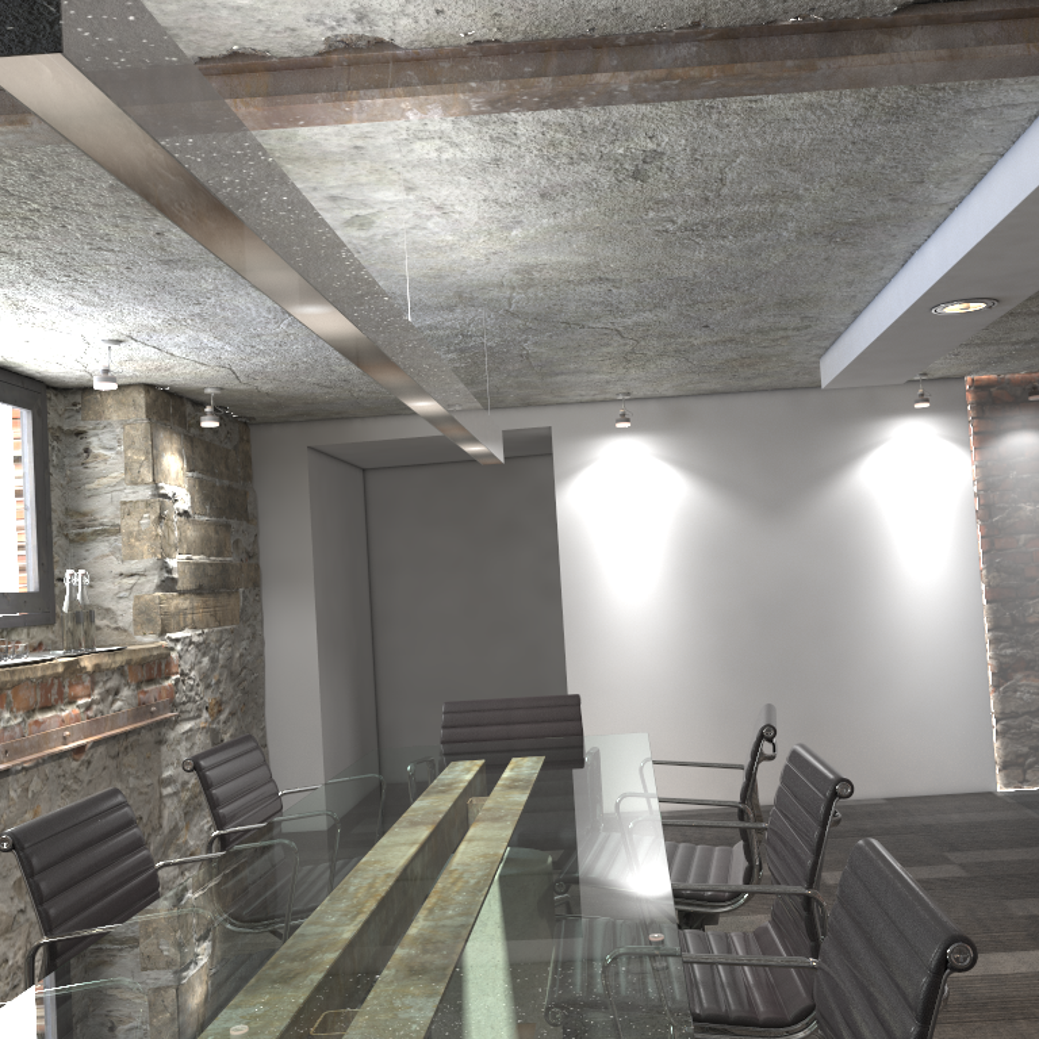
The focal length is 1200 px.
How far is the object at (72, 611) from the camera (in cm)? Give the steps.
Edges: (73, 569), (74, 654)
Real size: about 30.5 cm
Size in pixels = sqrt((74 - 73)^2 + (654 - 569)^2) = 85 px
Depth = focal length * real size / size in pixels = 1200 * 30.5 / 85 = 430.6 cm
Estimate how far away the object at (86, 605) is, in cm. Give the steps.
Edges: (85, 569), (88, 651)
Real size: about 30.0 cm
Size in pixels = sqrt((88 - 85)^2 + (651 - 569)^2) = 82 px
Depth = focal length * real size / size in pixels = 1200 * 30.0 / 82 = 439.0 cm
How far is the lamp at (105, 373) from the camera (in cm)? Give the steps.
Edges: (110, 338), (104, 391)
Real size: about 18.2 cm
Size in pixels = sqrt((110 - 104)^2 + (391 - 338)^2) = 53 px
Depth = focal length * real size / size in pixels = 1200 * 18.2 / 53 = 412.1 cm
